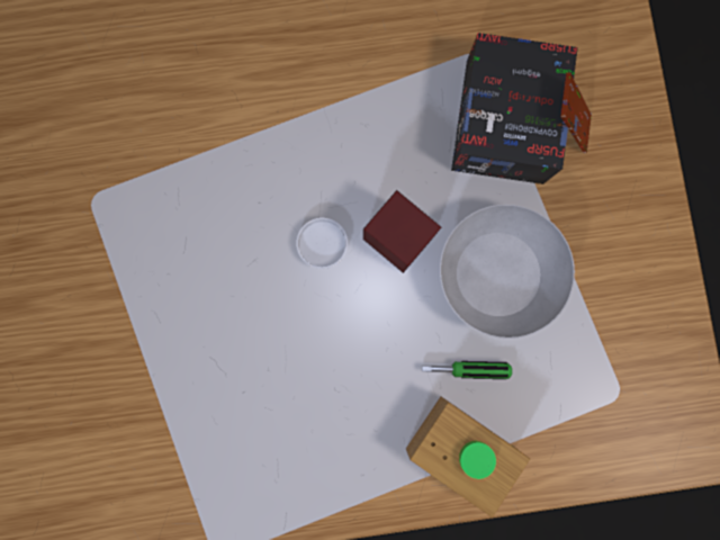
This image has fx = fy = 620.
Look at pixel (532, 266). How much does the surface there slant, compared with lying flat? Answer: 1 deg
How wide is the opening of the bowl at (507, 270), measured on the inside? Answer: 13 cm
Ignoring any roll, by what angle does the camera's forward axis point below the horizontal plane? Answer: 85 deg
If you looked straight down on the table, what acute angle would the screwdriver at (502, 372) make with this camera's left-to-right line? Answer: 2 deg
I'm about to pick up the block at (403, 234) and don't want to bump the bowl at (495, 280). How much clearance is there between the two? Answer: 1 cm
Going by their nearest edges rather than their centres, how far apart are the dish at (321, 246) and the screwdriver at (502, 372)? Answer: 14 cm
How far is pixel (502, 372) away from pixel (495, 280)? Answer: 10 cm
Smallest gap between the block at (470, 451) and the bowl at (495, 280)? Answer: 8 cm
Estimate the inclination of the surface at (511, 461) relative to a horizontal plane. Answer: 0 deg
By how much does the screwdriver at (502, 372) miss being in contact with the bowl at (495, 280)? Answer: 4 cm
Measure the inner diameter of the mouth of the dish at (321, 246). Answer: 5 cm
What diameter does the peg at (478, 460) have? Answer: 3 cm
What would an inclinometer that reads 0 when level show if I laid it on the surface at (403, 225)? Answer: 0 deg
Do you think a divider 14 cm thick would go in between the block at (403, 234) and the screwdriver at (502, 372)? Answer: nope
